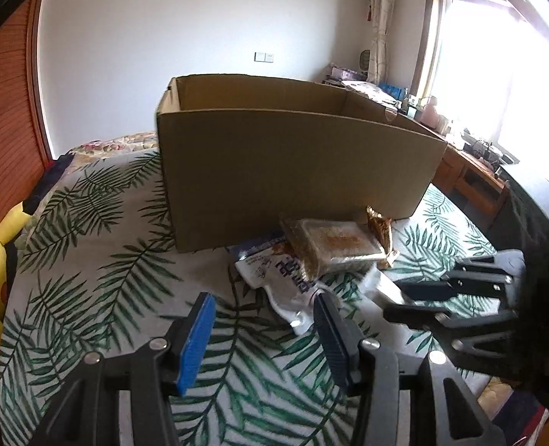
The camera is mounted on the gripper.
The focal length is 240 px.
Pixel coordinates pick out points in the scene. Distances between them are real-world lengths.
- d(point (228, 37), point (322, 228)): 77.2 inches
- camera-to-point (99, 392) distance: 1.7 inches
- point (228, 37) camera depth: 55.8 inches
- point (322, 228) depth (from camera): 7.9 inches
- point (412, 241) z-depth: 10.1 inches
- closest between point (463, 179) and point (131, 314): point (131, 314)
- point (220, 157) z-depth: 5.7 inches
